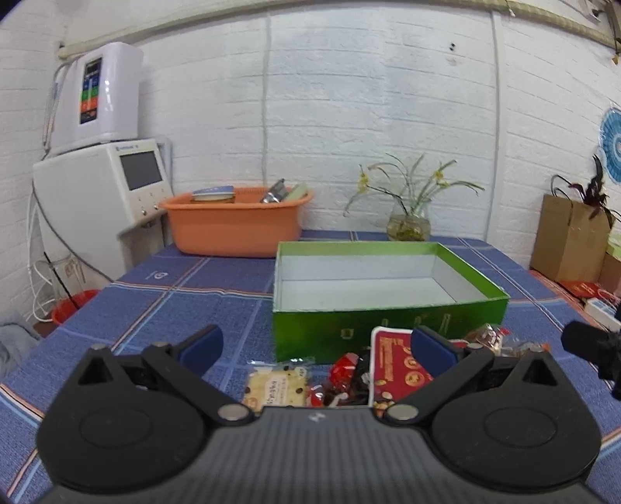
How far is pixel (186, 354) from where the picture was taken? 10 centimetres.
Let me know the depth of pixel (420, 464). 4 centimetres.
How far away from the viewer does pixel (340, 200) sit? 78 centimetres.
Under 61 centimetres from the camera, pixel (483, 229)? No.
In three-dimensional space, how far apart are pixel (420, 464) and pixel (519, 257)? 100 centimetres.
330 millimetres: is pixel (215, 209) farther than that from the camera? Yes.
